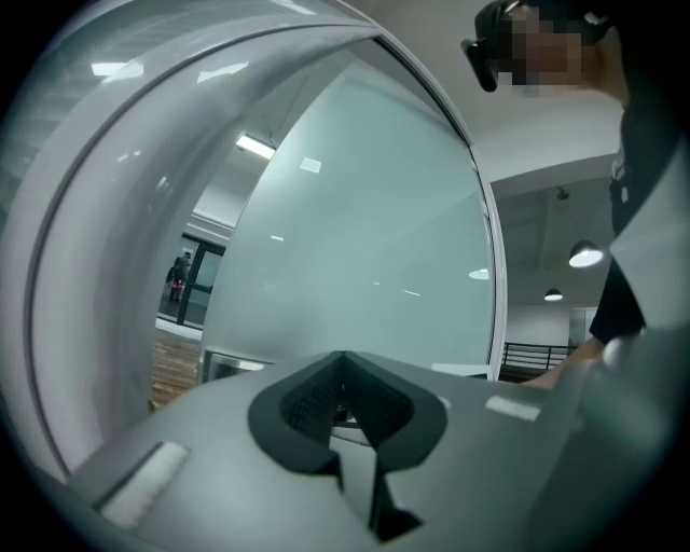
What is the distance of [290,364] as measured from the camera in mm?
81

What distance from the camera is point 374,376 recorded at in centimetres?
7.1

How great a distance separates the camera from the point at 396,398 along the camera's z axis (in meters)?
0.056

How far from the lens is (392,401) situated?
0.058m

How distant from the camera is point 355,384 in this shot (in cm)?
8.6

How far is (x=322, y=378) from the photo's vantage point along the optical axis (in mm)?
81

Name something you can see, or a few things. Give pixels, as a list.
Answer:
- glass door (356,247)
